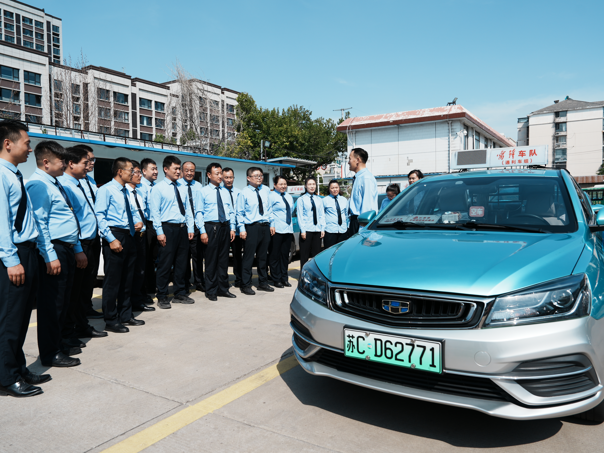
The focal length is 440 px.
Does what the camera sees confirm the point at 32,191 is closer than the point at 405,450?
No

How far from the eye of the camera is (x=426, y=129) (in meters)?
30.0

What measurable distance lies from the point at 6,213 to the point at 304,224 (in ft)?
17.1

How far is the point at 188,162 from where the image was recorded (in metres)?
6.30

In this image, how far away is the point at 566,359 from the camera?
2.04 m

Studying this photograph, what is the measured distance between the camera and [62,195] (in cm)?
371

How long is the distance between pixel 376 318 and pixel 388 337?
0.40 ft

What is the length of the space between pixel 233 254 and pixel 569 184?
16.7ft

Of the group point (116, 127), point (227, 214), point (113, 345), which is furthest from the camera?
point (116, 127)

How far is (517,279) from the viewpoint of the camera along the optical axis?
2.17 meters

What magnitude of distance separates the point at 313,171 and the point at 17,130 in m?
37.1

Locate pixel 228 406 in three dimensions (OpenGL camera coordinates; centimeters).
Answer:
(-47, -116, -280)

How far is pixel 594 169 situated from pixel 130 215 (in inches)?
3223

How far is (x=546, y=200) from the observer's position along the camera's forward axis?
3.27m

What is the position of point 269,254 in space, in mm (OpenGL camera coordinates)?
(-539, -471, -7276)

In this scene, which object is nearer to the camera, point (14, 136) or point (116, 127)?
point (14, 136)

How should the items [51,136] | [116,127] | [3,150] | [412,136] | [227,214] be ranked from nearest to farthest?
1. [3,150]
2. [227,214]
3. [51,136]
4. [412,136]
5. [116,127]

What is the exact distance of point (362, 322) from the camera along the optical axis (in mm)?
2337

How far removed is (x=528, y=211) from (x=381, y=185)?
93.5 feet

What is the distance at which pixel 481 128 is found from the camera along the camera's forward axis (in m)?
31.6

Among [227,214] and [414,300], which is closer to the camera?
[414,300]

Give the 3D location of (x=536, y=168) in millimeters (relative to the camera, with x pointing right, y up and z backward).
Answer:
(2476, 617, -4623)

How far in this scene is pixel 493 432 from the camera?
247cm
